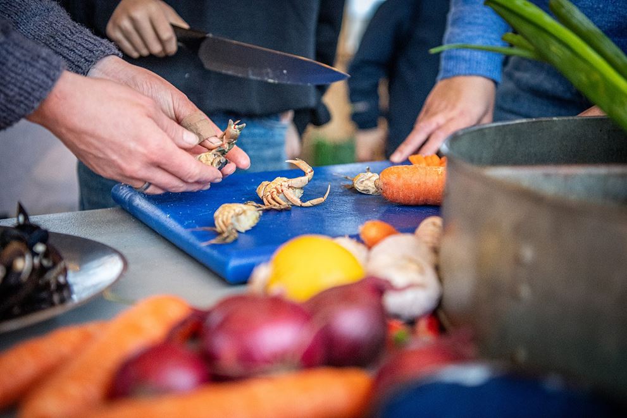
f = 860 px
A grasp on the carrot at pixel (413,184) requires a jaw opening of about 39 mm.
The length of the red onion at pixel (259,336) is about 78 mm.
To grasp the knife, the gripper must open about 39 mm.
